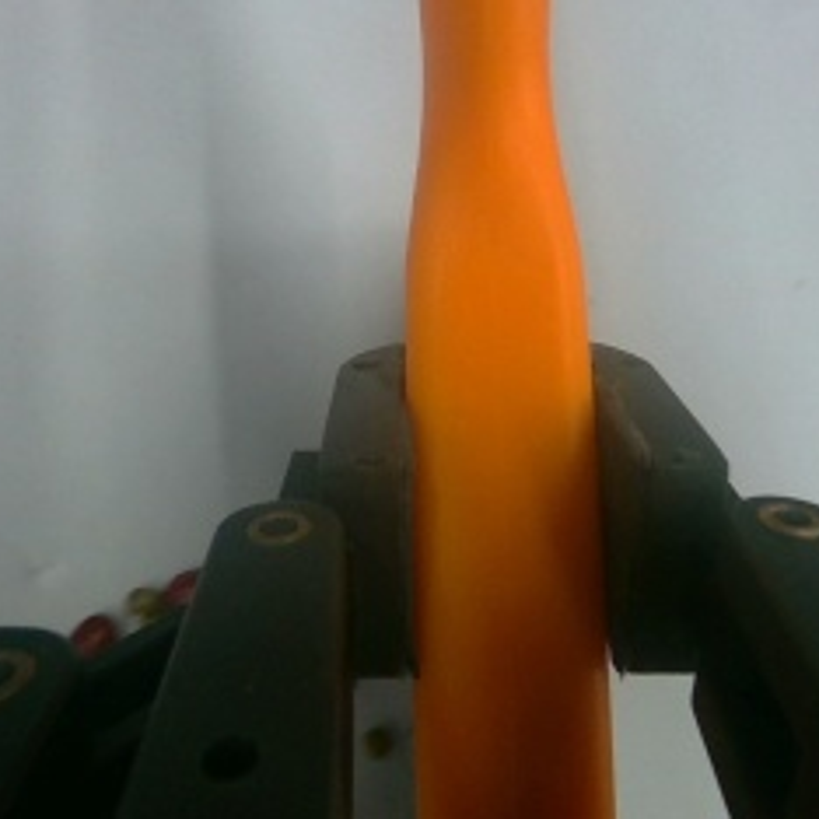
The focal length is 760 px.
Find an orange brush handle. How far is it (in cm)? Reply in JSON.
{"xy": [512, 666], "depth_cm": 8.1}
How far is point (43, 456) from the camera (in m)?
0.121
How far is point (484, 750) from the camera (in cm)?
8.0
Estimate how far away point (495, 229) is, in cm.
8.0
